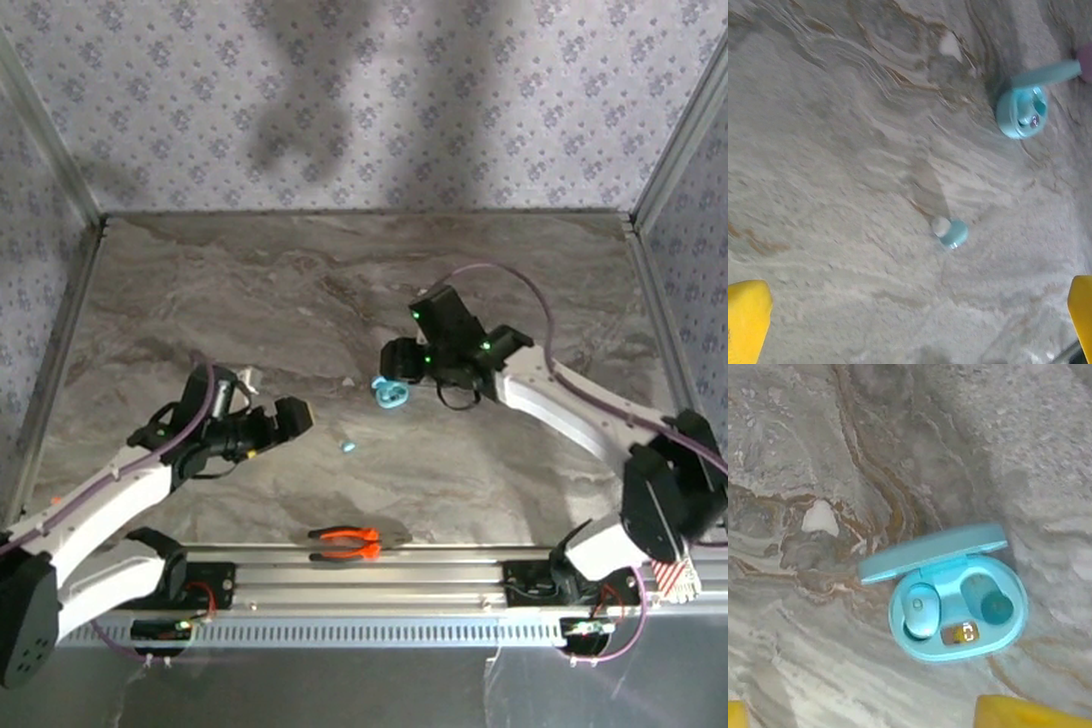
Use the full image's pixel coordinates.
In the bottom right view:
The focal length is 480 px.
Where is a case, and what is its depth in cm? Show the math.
Pixel: (958, 651)
Opposite edges: (888, 618), (1016, 575)
Size in pixels = √((1016 - 888)² + (618 - 575)²) = 135 px
Physical size ≈ 5.7 cm
Distance = focal length · physical size / size in pixels = 480 · 5.7 / 135 = 20.3 cm
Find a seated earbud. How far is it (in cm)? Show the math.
Pixel: (919, 610)
Opposite edges: (922, 585), (922, 639)
Size in pixels = 639 - 585 = 54 px
Physical size ≈ 2.3 cm
Distance = focal length · physical size / size in pixels = 480 · 2.3 / 54 = 20.4 cm
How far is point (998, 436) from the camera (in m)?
0.215
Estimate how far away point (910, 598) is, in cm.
20.5
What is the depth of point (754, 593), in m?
0.264
